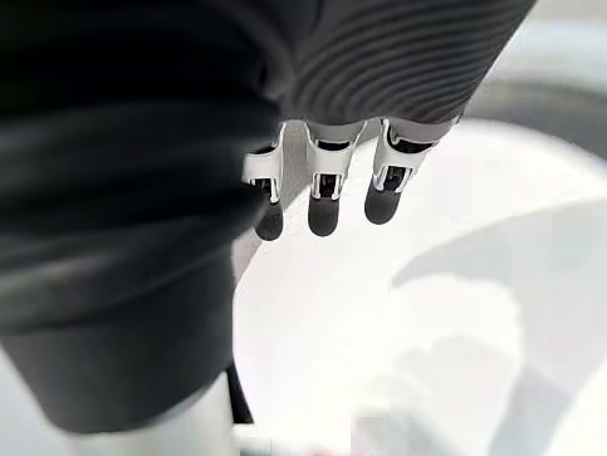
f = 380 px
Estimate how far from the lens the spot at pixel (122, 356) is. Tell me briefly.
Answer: It's about 5.8 cm away.
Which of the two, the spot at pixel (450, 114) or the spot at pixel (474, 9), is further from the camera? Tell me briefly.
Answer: The farther one is the spot at pixel (450, 114).
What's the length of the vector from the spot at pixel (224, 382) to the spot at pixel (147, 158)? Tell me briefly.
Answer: roughly 4.6 cm
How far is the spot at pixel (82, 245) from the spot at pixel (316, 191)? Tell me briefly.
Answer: The distance is about 12.1 cm.
